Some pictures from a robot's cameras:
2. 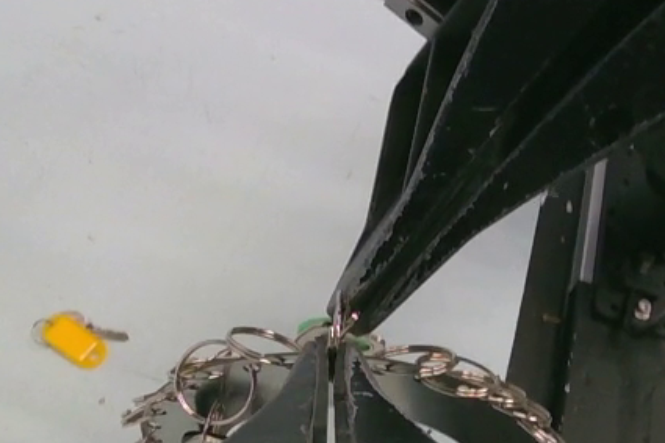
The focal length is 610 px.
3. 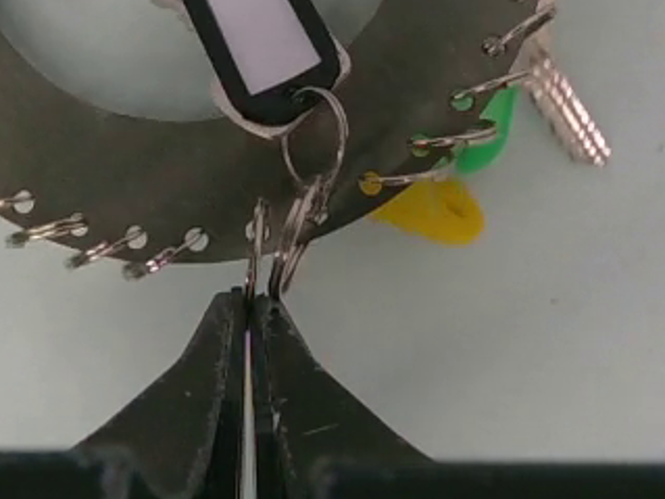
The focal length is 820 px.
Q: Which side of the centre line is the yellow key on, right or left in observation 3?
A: Right
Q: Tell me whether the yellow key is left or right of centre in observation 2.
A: Left
